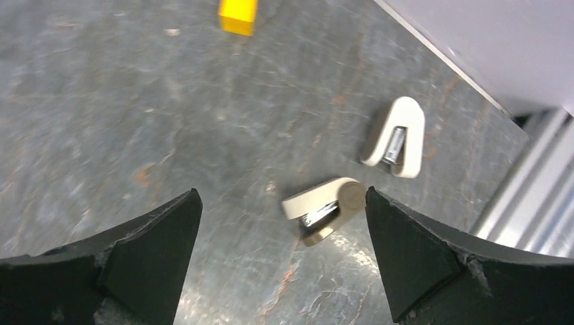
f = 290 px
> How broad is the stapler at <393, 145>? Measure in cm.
4.4 centimeters
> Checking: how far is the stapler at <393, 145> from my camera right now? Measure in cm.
24.9 centimeters
